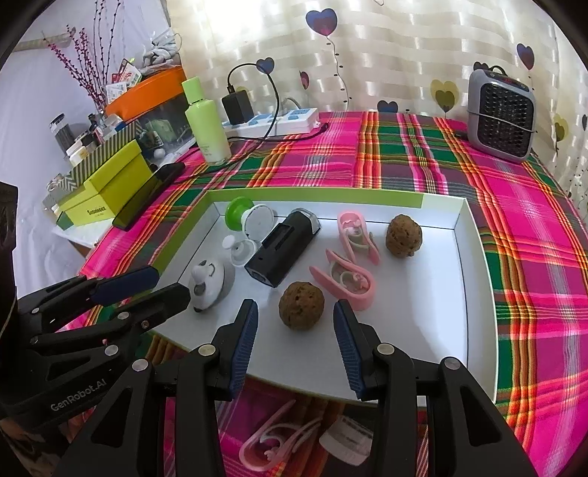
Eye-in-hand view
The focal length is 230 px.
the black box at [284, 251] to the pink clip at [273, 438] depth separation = 79 mm
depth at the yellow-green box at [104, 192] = 313 mm
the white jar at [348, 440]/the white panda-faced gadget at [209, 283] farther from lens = the white panda-faced gadget
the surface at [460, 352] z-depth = 101 mm
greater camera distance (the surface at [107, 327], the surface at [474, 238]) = the surface at [474, 238]
